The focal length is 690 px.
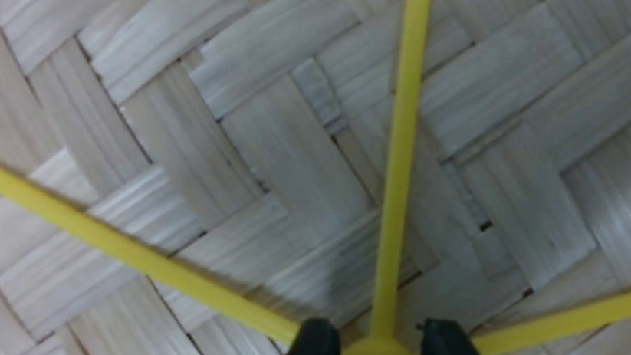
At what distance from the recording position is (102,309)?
0.135 metres

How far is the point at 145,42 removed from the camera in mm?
132

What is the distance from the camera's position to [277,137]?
0.437 feet

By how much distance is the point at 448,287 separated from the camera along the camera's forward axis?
13.1cm

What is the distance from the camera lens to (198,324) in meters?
0.132

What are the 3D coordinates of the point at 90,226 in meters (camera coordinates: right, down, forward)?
(-0.042, 0.009, 0.134)

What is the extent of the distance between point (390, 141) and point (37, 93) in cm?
6.6

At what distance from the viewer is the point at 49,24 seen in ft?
0.437

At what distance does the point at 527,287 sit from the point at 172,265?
0.069 m

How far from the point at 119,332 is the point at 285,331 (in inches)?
1.26

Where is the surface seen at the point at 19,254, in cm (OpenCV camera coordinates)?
(-5.5, 1.5, 13.5)

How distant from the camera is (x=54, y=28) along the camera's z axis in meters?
0.133

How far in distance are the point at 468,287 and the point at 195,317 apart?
53 mm

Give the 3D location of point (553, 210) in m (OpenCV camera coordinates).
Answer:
(0.048, 0.007, 0.136)

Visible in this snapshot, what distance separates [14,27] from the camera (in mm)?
133

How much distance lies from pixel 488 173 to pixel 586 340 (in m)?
0.039

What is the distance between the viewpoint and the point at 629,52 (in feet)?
0.437
